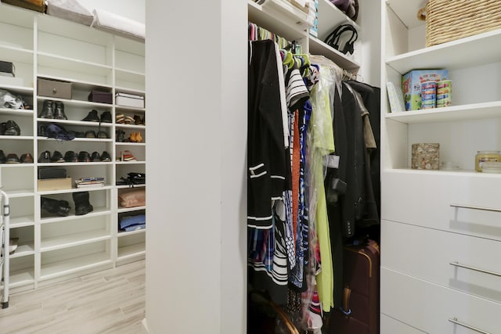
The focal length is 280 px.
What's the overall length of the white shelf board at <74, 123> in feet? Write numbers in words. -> Two feet
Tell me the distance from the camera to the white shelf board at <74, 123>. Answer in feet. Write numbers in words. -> Eight feet
